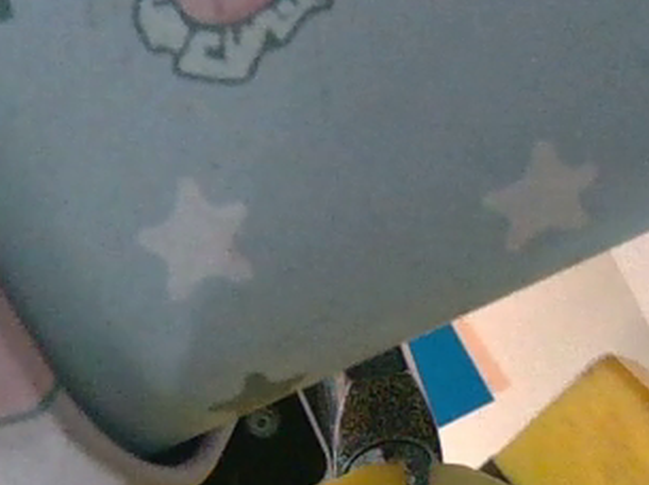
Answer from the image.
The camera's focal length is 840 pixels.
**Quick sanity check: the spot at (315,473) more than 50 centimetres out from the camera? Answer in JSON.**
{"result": false}

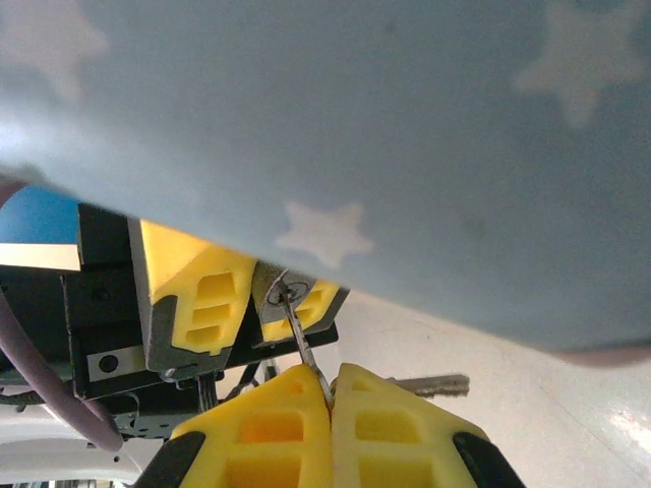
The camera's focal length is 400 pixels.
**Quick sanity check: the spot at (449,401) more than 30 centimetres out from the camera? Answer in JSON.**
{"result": false}

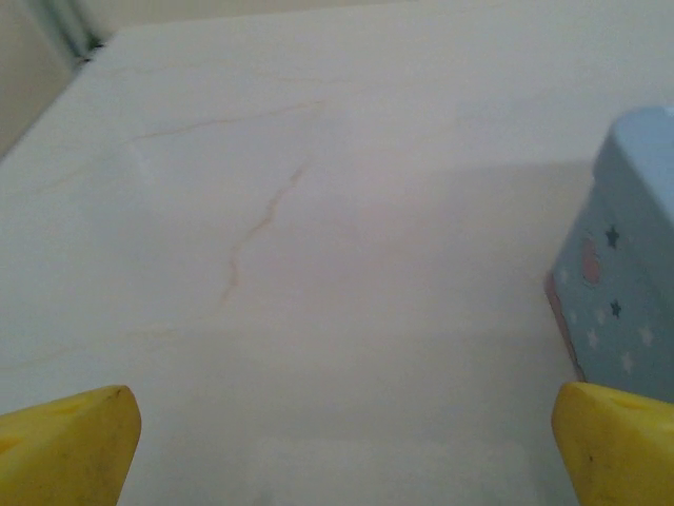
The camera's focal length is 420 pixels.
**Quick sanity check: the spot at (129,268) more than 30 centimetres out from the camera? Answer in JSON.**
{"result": false}

